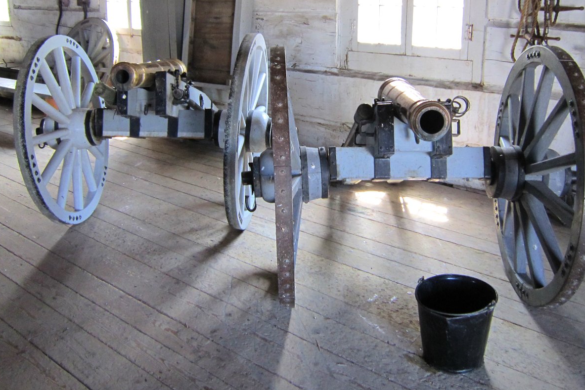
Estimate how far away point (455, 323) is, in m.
1.898
